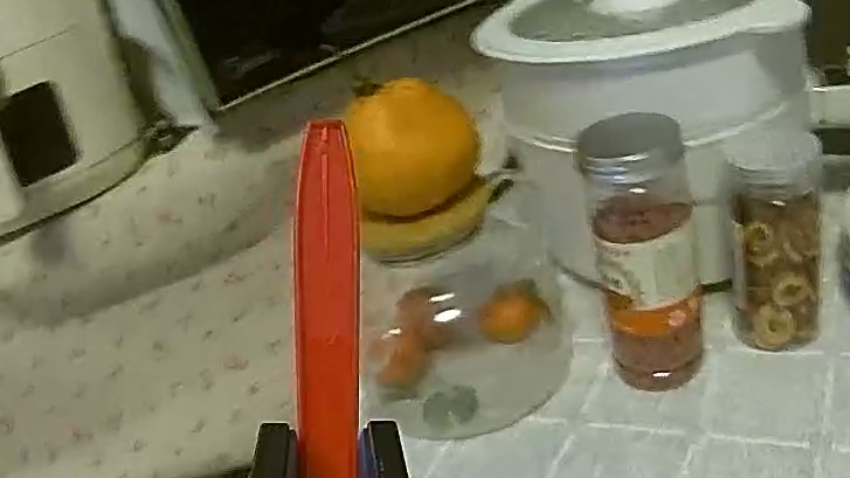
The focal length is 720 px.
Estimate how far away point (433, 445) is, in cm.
41.1
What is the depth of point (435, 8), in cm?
56.3
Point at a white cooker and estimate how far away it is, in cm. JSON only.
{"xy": [688, 37], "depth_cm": 33.8}
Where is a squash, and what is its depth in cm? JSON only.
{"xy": [415, 143], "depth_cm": 36.1}
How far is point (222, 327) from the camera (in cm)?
63.0
